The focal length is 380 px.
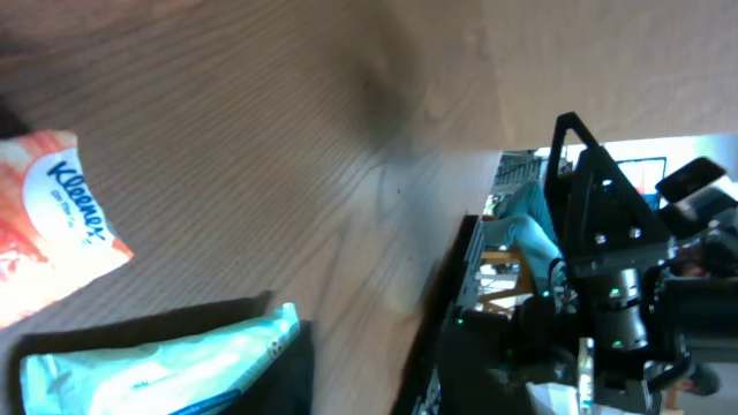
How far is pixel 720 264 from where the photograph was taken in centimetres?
28.1

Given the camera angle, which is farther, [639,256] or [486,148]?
[486,148]

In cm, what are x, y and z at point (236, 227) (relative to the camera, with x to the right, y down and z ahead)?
(-7.8, 1.1, 21.7)

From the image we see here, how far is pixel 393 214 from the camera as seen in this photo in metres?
0.388

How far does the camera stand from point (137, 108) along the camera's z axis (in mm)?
170

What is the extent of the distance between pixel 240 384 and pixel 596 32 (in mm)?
805

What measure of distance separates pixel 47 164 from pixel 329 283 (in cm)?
20.1

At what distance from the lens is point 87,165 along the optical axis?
152 mm

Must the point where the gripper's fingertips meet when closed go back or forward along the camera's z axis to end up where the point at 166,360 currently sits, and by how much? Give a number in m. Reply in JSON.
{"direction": "forward", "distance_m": 0.063}

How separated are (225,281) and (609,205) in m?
0.250

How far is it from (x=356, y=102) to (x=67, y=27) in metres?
0.212

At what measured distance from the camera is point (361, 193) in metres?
0.335

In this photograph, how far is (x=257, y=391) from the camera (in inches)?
2.45

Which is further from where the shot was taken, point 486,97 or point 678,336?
point 486,97

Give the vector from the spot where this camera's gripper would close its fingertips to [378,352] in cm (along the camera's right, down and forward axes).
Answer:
(0.7, 10.3, 26.1)

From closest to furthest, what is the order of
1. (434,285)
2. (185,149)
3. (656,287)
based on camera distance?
1. (185,149)
2. (656,287)
3. (434,285)

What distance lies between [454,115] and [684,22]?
1.473 ft

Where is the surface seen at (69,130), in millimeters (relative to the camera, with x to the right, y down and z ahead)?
(-120, -31, 147)

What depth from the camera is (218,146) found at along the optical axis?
20.7 centimetres

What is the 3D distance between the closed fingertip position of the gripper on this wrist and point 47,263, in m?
0.105

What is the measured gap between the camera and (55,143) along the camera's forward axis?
0.120 m

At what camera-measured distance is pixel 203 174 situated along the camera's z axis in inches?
7.83

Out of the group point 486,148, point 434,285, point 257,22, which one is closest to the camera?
point 257,22

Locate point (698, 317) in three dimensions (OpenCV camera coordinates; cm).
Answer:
(24.8, 8.3, 28.2)

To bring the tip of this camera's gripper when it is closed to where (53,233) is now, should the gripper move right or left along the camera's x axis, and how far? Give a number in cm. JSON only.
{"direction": "left", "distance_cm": 10.0}

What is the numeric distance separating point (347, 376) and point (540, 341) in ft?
0.620

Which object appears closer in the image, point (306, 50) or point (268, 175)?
point (268, 175)
